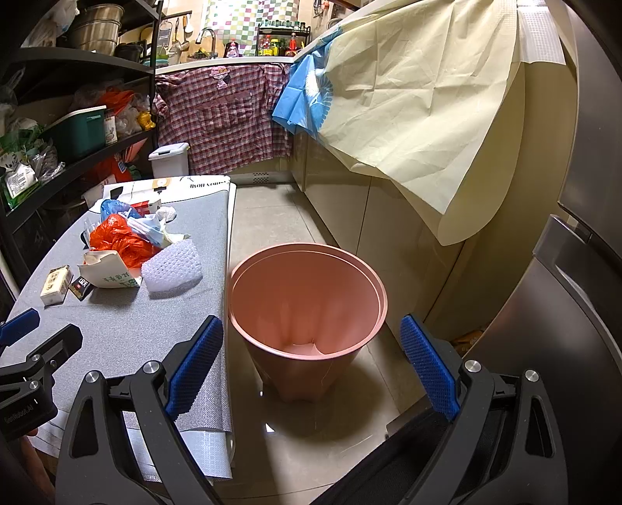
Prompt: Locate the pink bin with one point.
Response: (307, 295)

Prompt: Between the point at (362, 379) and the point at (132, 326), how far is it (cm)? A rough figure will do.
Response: 49 cm

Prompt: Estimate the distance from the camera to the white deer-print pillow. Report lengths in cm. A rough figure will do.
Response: not in the image

